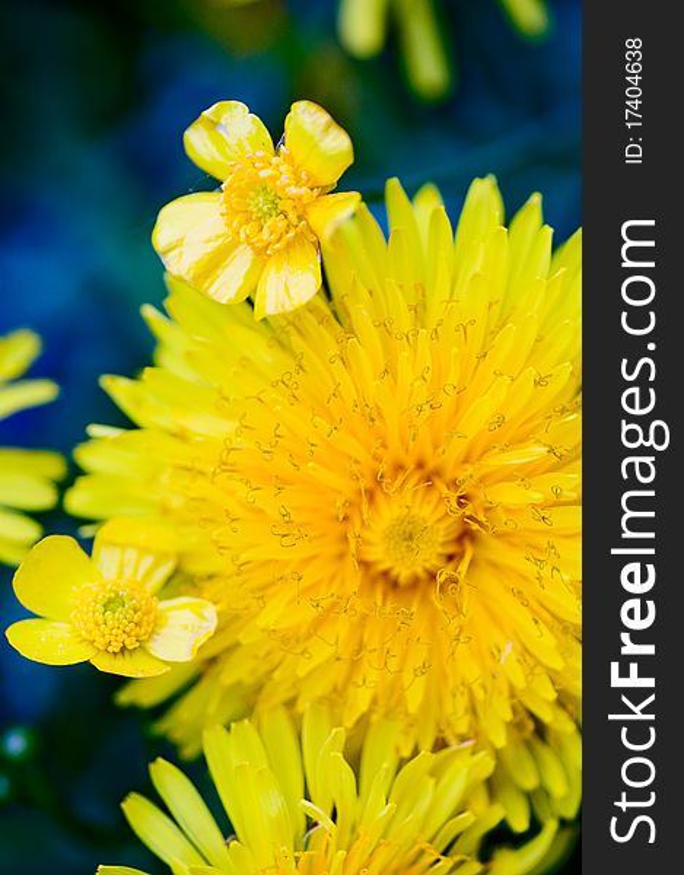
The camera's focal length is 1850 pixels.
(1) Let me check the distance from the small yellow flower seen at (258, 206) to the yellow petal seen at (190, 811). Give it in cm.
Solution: About 5 cm.
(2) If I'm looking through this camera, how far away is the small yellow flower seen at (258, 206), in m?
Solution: The small yellow flower seen at (258, 206) sits about 0.14 m away.
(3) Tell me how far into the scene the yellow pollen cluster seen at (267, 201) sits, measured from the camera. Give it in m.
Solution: 0.14 m from the camera.
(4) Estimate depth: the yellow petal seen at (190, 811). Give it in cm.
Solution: About 14 cm.
